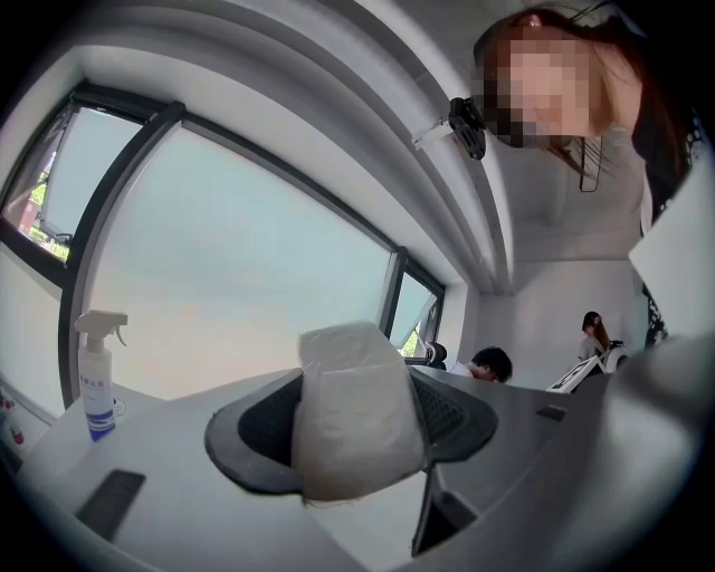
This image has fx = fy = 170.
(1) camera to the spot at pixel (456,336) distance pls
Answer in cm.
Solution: Around 149.1 centimetres
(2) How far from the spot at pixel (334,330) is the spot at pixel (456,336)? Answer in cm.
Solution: Around 179.4 centimetres
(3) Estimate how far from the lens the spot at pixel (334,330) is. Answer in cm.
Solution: Around 11.0 centimetres
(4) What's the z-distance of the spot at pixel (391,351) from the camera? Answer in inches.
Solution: Around 4.1 inches
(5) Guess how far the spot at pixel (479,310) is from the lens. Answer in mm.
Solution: Around 2143 millimetres
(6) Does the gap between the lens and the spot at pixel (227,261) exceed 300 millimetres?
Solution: Yes
